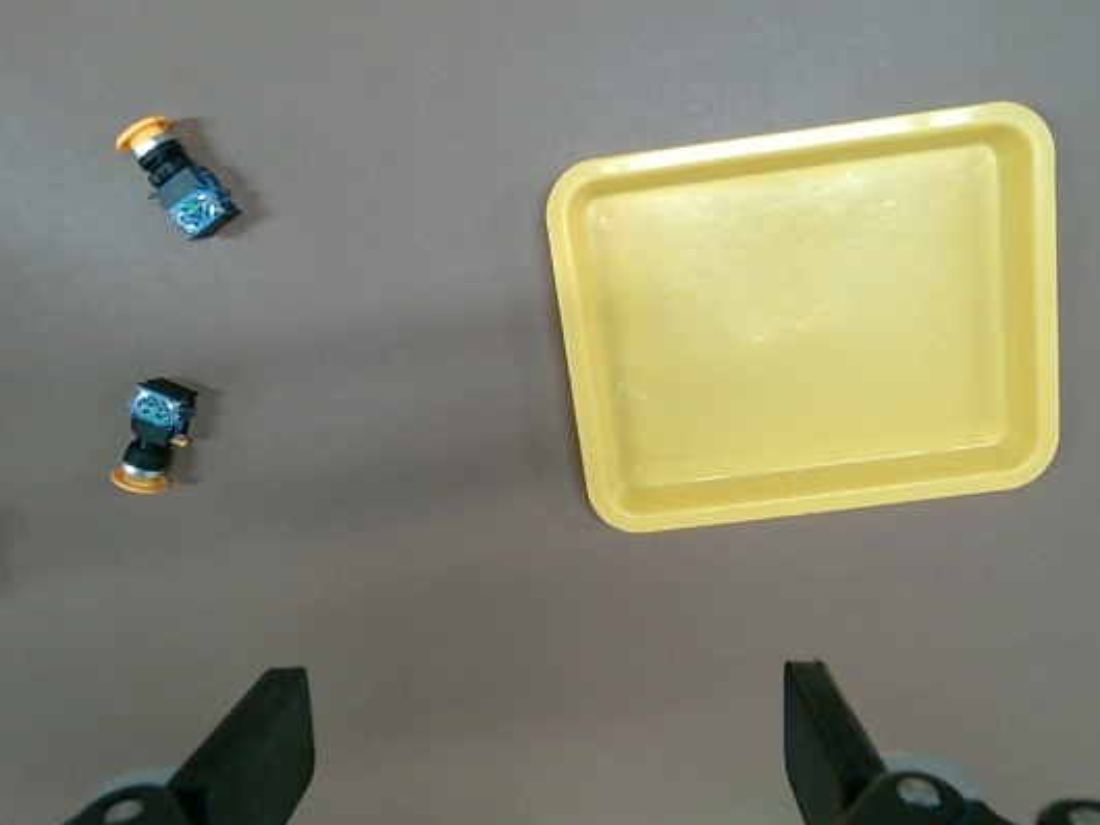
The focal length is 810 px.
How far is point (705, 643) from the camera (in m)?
0.628
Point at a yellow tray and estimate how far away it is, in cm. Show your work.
Location: (812, 321)
Edge pixels: (568, 357), (1054, 288)
Size in pixels = √((1054 − 568)² + (357 − 288)²) = 491 px
Actual size ≈ 33.1 cm
Distance from the camera = focal length × actual size / size in pixels = 810 × 33.1 / 491 = 54.6 cm
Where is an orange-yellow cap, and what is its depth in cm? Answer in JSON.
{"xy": [150, 127], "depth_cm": 53.1}
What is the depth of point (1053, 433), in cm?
55.7
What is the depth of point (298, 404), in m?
0.598
